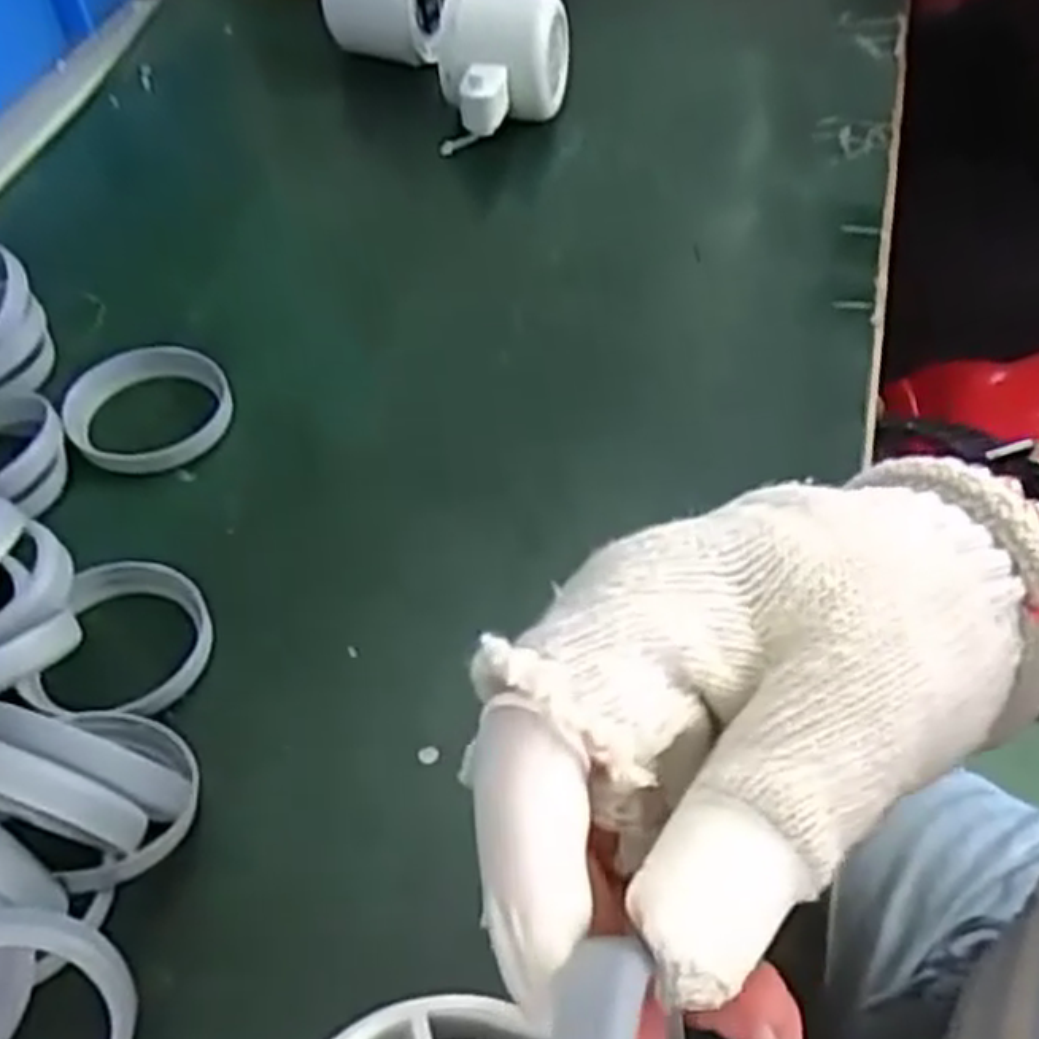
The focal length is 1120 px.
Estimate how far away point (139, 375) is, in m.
0.42
